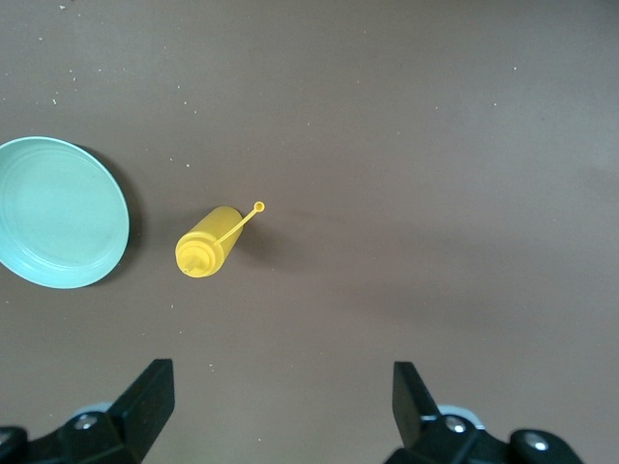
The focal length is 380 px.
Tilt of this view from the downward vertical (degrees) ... 15°
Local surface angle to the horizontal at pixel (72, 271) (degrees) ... 34°
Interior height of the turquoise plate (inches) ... 0.8 inches
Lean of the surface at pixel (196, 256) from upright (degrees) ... 78°
